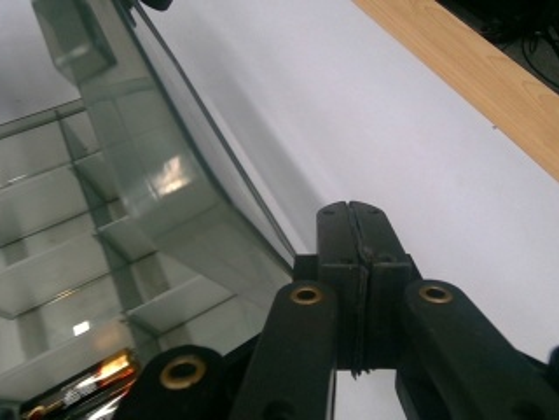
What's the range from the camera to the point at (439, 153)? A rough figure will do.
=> 26cm
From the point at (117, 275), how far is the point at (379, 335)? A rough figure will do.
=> 17cm
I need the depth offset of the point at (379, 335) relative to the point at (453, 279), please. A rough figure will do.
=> -13cm
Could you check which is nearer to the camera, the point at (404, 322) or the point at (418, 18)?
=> the point at (404, 322)
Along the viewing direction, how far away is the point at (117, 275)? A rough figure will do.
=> 21cm
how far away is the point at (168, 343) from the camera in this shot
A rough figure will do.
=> 20cm
